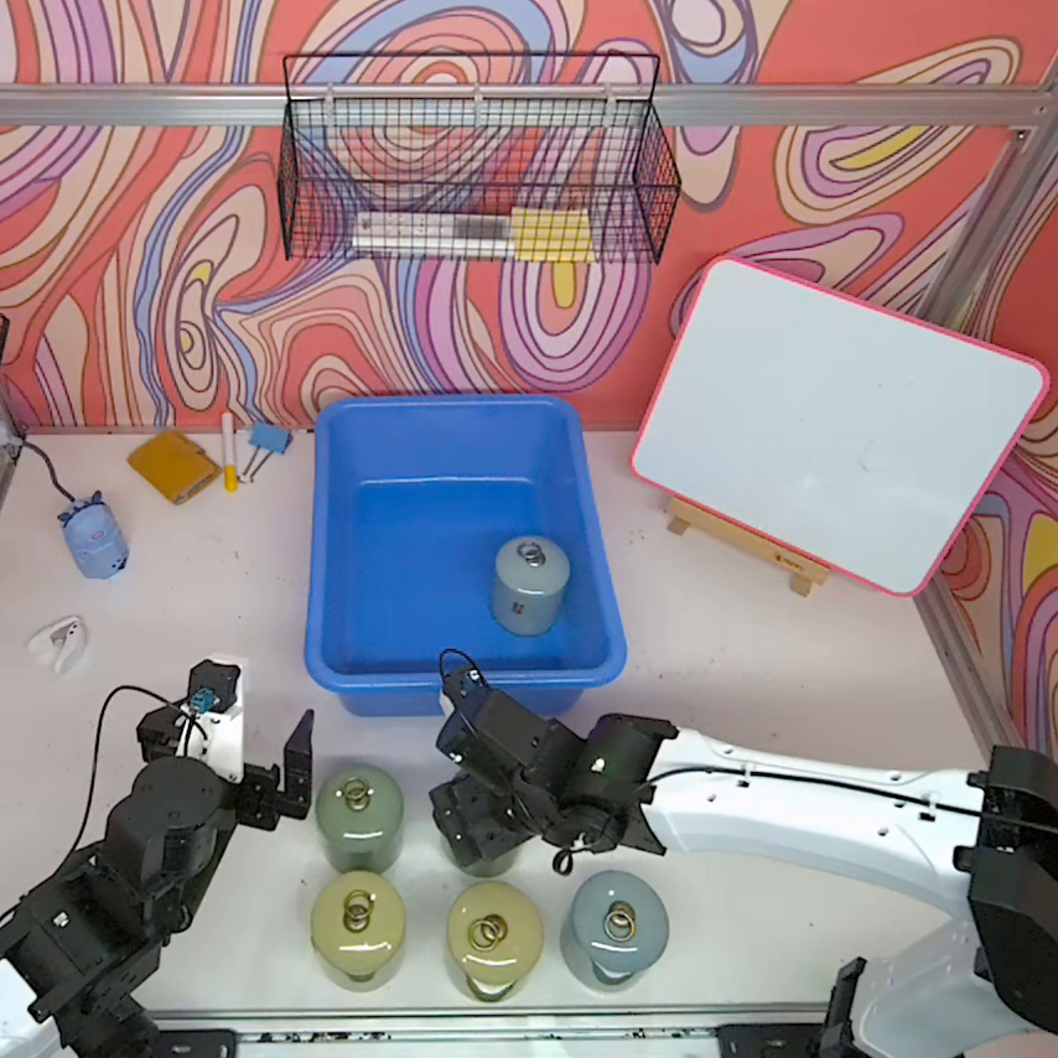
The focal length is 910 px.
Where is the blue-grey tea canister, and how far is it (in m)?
(616, 924), 0.740 m
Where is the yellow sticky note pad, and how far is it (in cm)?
(171, 461), 118.1 cm
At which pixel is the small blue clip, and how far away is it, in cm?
(271, 440), 121.2 cm
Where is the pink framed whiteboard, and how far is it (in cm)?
(864, 462), 97.4 cm
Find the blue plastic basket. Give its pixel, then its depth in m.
(411, 504), 1.176 m
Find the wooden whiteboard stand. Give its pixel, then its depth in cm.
(807, 579), 102.6 cm
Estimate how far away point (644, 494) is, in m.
1.117
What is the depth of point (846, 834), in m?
0.484
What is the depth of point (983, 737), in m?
0.962
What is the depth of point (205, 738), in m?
0.650
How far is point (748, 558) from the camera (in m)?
1.092
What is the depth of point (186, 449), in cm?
119.2
